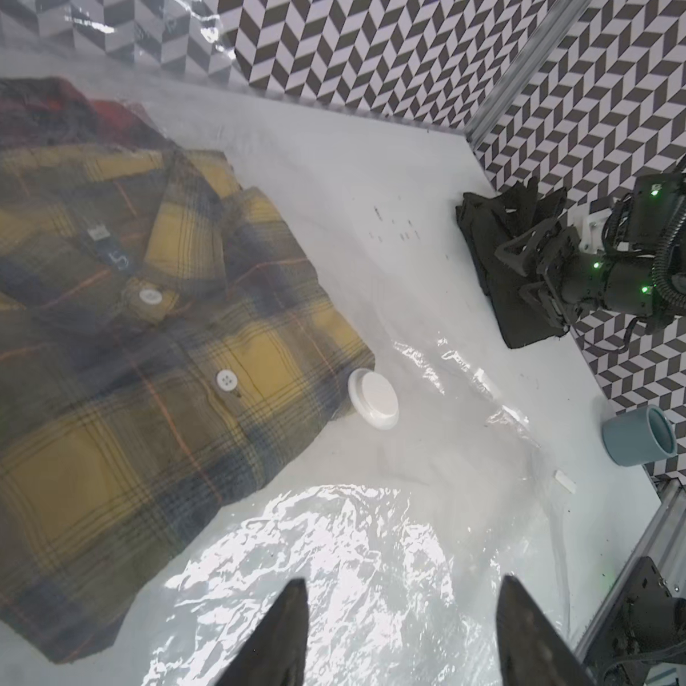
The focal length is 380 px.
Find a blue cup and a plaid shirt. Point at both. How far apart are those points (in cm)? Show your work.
Blue cup: pixel (638, 434), depth ~ 55.2 cm
Plaid shirt: pixel (36, 296), depth ~ 23.3 cm
Gap across the image ~ 60.7 cm
Depth gap = 55.2 - 23.3 = 31.9 cm
Distance = sqrt(gap across the image**2 + depth gap**2) = sqrt(60.7**2 + 31.9**2) = 68.6 cm
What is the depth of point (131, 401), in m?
0.233
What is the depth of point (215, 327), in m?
0.282
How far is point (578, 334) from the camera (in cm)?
71.6
